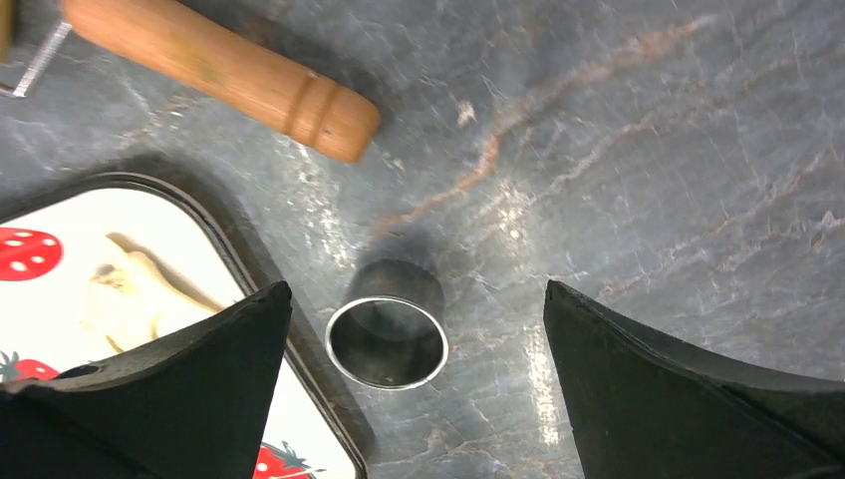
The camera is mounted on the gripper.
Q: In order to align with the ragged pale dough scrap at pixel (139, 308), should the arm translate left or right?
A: Left
